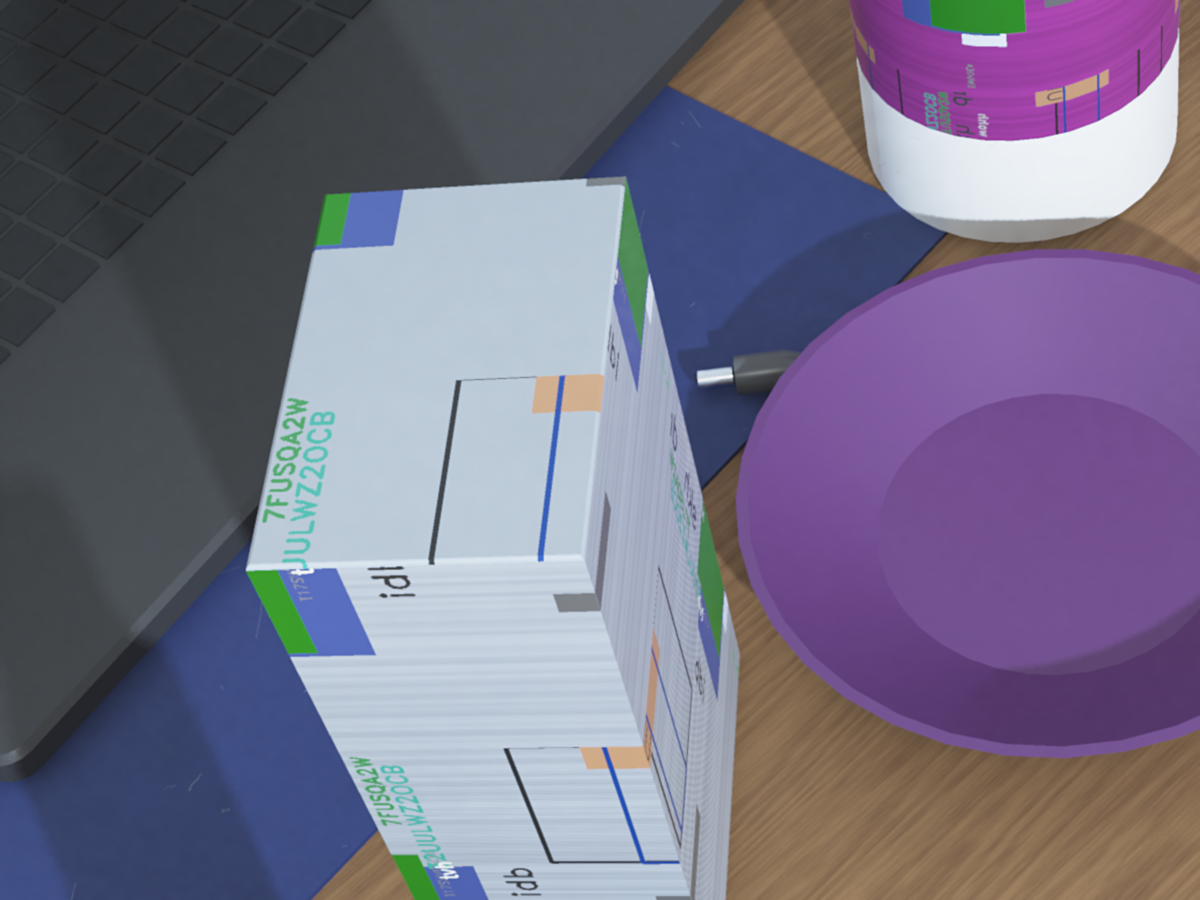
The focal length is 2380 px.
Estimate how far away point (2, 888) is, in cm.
59.1
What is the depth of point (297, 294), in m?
0.681
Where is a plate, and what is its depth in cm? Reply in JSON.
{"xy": [993, 504], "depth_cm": 60.6}
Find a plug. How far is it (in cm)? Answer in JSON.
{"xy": [748, 372], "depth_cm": 63.7}
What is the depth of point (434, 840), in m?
0.493
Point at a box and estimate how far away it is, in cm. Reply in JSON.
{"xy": [503, 547], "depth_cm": 41.0}
